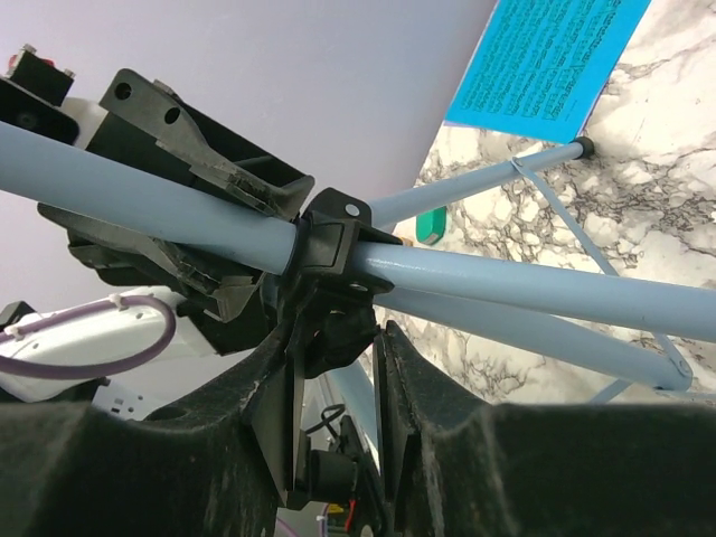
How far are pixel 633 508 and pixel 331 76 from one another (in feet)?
2.338

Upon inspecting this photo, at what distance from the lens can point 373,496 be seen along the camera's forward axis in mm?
524

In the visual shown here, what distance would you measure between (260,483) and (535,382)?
0.330 metres

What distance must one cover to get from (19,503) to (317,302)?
112mm

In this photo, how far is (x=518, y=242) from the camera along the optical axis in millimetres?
436

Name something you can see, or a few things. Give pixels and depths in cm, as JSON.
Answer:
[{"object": "black hub", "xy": [330, 241], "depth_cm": 14.5}]

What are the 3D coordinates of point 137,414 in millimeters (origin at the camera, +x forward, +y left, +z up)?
(454, 234, -149)

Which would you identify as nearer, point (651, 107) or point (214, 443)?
point (214, 443)

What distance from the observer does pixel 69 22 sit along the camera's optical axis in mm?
570

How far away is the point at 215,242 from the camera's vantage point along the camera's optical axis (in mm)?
142

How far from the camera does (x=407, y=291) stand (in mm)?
163

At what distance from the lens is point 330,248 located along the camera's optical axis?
0.142 metres

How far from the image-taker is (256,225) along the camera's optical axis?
14.7 centimetres

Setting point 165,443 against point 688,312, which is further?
point 688,312

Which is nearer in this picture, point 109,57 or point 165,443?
point 165,443

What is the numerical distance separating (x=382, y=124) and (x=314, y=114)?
0.109 meters

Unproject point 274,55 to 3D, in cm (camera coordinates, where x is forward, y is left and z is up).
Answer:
(63.9, 12.7, 31.7)

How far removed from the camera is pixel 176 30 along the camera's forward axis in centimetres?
60.1
